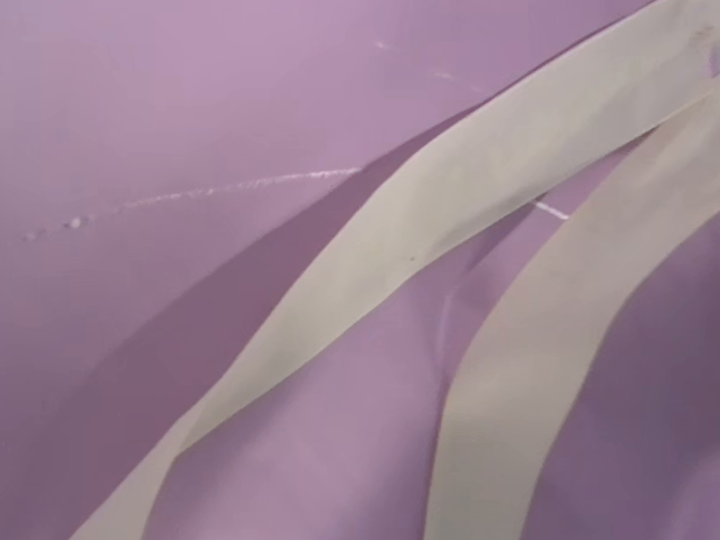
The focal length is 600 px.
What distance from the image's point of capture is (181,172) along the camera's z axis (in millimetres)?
128

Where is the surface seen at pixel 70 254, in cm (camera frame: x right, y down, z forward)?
(-6.2, -0.3, 12.1)

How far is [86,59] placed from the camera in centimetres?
11.7

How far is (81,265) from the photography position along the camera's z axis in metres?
0.123

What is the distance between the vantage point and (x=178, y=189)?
128 millimetres

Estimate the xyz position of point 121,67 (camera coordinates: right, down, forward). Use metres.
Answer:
(-0.049, -0.039, 0.120)

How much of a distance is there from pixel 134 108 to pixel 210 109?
16mm

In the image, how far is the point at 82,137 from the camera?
0.390ft

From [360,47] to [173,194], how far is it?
0.177ft

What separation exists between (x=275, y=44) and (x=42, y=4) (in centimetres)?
4.8

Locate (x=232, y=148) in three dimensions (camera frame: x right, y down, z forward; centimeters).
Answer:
(-2.9, -2.5, 13.2)

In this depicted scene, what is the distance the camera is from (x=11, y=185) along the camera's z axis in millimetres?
115

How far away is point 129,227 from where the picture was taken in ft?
0.411

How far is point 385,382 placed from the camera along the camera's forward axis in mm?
156

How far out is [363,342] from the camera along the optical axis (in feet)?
0.495
